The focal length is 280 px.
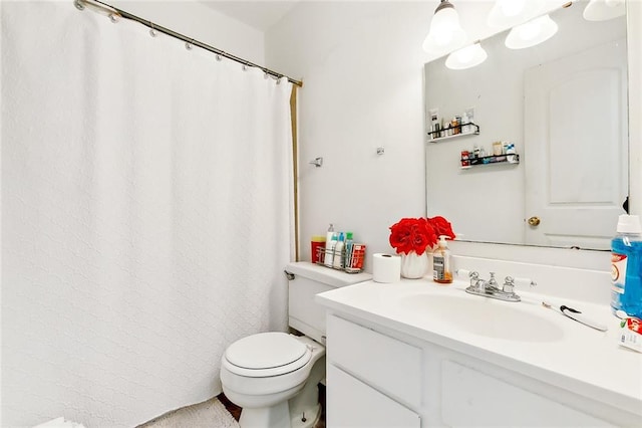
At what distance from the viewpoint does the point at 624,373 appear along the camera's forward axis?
46 centimetres

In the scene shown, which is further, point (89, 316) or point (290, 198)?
point (290, 198)

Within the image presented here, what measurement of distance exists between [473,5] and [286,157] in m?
1.09

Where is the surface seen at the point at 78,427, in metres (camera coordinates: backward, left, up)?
(-0.98, 0.86, -0.76)

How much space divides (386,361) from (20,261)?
50.7 inches

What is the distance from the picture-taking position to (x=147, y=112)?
48.3 inches

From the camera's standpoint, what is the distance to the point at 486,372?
1.81 ft

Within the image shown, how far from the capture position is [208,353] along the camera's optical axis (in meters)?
1.38

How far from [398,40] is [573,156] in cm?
84

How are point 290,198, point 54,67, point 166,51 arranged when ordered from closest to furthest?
point 54,67, point 166,51, point 290,198

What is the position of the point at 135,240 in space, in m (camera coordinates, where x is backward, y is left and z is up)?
(-1.19, 0.80, -0.11)

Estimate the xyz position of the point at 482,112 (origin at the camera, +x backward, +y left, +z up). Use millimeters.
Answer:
(-1026, -601, 380)

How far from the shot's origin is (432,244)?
41.2 inches

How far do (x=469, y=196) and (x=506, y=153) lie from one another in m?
0.19

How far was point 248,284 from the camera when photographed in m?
1.50

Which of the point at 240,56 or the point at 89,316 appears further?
the point at 240,56

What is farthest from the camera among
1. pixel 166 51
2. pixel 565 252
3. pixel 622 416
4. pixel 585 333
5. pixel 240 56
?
pixel 240 56

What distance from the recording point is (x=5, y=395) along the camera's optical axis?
3.18 feet

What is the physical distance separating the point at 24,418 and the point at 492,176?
6.27 ft

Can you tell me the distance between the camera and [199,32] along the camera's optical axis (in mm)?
1808

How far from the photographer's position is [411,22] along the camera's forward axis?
1195 mm

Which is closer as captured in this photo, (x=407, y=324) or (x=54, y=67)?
(x=407, y=324)

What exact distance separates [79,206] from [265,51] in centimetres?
169
